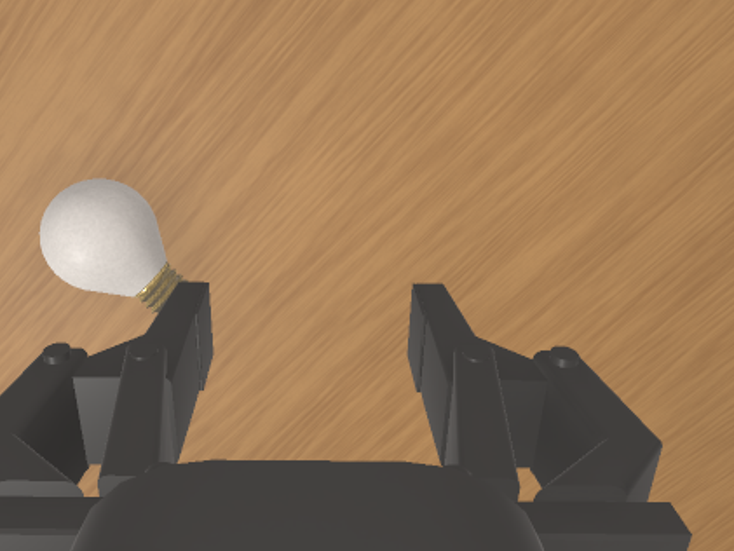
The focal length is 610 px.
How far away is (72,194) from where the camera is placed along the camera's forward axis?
0.130 metres

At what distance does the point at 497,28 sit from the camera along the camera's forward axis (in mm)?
141

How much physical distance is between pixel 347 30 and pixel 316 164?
33 millimetres

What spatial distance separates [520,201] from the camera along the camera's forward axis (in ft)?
0.519

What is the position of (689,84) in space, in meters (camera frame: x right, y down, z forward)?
(0.075, -0.045, 0.149)

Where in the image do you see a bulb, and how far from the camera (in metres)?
(107, 243), 0.129 metres

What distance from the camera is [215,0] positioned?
0.133 m

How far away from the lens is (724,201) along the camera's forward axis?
16.2cm

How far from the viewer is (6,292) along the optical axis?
0.159 m

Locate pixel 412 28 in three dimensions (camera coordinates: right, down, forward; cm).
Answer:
(1.0, -5.7, 13.9)

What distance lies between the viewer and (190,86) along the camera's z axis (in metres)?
0.141

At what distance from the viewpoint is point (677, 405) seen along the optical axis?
186 mm
